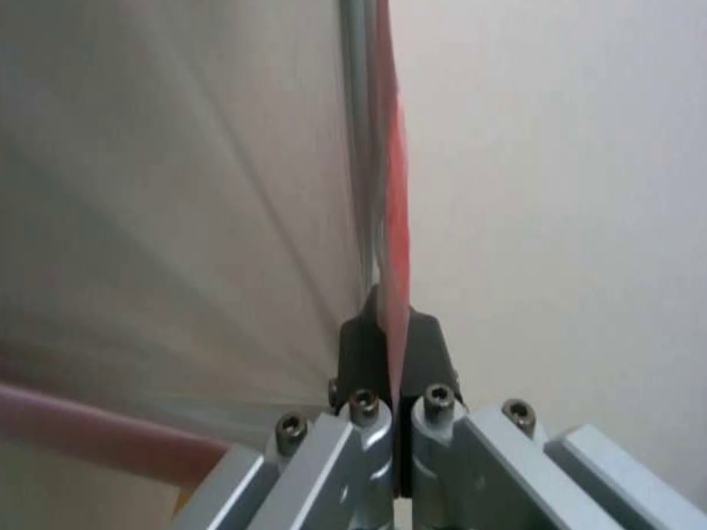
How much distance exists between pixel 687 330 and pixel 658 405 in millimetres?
97

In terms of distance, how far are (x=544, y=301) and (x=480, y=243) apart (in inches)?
4.76

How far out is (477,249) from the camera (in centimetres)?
58.4

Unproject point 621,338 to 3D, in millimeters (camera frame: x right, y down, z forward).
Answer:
(412, 85, 566)

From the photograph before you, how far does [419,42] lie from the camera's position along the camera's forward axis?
1.819ft

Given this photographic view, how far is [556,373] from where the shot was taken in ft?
1.939

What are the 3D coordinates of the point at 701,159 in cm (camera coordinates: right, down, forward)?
(48.5, -11.1, 51.3)

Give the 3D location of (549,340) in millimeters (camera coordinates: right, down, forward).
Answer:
(310, 89, 585)

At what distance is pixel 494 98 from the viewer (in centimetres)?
54.8

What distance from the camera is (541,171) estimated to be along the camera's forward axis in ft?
1.810

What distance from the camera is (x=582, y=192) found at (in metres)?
0.546

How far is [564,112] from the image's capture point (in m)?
0.534

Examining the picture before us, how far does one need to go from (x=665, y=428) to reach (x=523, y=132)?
41.7 cm

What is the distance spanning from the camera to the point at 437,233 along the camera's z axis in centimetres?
59.1

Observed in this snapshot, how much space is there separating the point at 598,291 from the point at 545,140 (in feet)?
0.629

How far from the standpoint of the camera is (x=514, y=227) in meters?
0.570

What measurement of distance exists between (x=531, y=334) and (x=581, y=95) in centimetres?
27.4

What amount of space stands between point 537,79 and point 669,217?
0.243 meters
